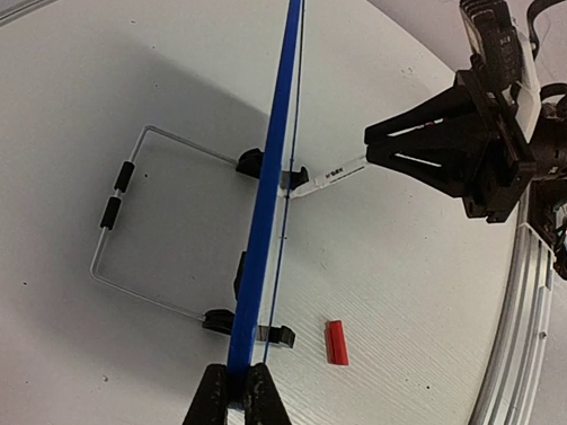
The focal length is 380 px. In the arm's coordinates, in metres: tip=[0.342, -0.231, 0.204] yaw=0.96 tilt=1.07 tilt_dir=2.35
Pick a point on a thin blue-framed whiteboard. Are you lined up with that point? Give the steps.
Thin blue-framed whiteboard: at (266, 198)
Going straight down, the gripper lands at: (158, 394)
Error right in the picture: about 0.004 m
Error up in the picture: about 0.048 m
Picture right, in the arm's axes = (cos(yaw), sin(yaw)) = (cos(0.96), sin(0.96)) = (0.574, 0.819)
Picture up, in the arm's axes = (-sin(yaw), cos(yaw)) = (-0.819, 0.574)
Move = error right * picture right + error up * picture up = 0.004 * (0.574, 0.819) + 0.048 * (-0.819, 0.574) = (-0.037, 0.031) m
Target = tip + move = (0.342, -0.231) + (-0.037, 0.031) = (0.305, -0.200) m
Distance to move = sqrt((-0.037)^2 + 0.031^2) = 0.048 m
Lined up (within 0.02 m)? 0.048 >= 0.02, so no
